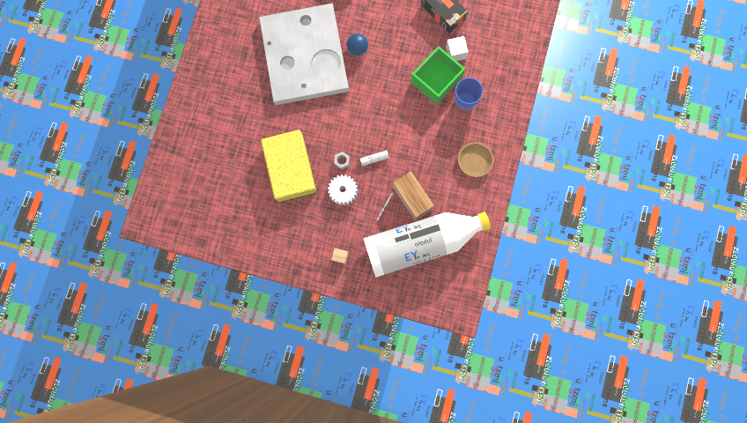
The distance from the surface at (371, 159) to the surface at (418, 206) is 12 centimeters.
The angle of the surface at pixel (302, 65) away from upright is 90°.
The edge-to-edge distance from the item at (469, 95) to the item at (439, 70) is 1 centimeter.
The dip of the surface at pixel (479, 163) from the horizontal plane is 0°.
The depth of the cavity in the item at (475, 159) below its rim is 1 centimeter.
